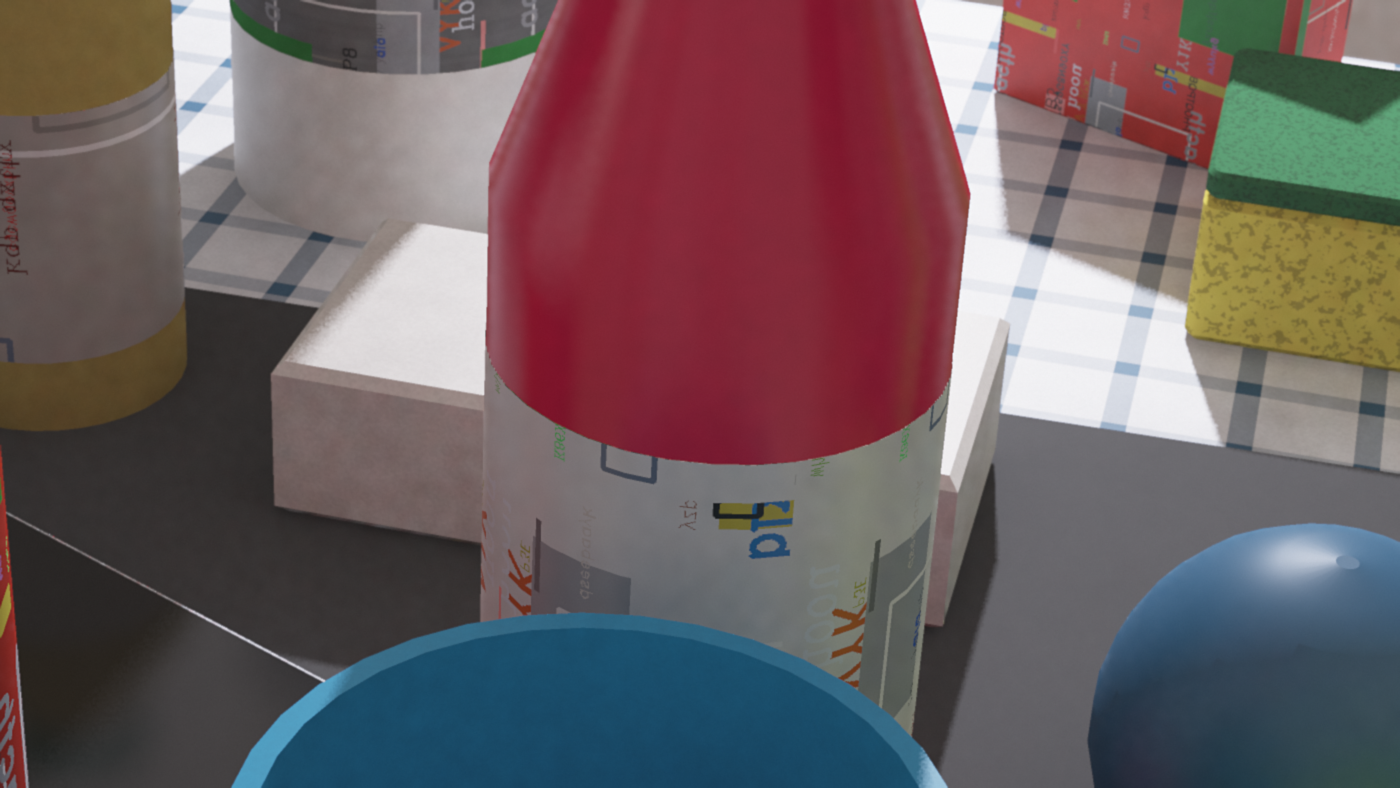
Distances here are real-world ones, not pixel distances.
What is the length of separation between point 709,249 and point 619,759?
6.2 cm

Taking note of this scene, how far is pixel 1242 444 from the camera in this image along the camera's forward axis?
0.586 m

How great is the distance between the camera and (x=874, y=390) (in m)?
0.357

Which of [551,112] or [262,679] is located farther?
[262,679]

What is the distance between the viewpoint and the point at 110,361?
0.565 meters

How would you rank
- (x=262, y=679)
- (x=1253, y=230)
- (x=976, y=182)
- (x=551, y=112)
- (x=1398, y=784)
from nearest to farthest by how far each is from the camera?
(x=551, y=112) < (x=1398, y=784) < (x=262, y=679) < (x=1253, y=230) < (x=976, y=182)

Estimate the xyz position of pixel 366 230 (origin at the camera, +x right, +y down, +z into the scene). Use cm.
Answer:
(-7.2, -3.5, 63.7)

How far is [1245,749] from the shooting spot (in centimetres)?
41.9

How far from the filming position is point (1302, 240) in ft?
1.975

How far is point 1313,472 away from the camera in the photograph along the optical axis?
0.578 meters

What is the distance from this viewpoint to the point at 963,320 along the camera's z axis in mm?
557

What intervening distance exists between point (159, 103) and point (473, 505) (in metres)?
0.096

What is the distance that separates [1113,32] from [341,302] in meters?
0.225

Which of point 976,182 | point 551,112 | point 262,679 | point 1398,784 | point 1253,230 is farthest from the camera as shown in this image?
point 976,182

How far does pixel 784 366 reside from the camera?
0.349 metres

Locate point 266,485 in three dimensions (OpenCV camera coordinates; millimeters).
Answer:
(-81, 17, 555)

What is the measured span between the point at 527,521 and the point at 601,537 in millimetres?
12

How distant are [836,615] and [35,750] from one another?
160 millimetres

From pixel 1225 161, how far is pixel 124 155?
0.723ft

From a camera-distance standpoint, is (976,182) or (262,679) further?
(976,182)

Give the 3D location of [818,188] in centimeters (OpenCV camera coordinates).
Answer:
(1.4, -2.4, 34.2)

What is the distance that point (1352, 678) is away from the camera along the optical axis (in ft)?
1.369

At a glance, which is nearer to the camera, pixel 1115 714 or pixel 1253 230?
pixel 1115 714
